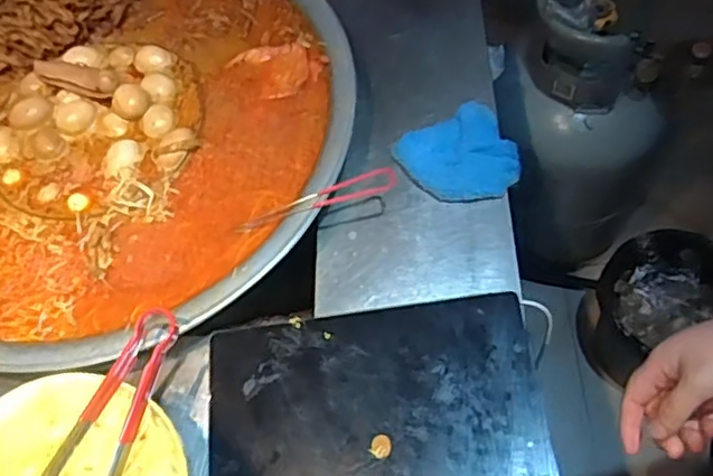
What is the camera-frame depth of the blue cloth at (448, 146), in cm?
74.9
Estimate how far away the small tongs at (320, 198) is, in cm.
69.8
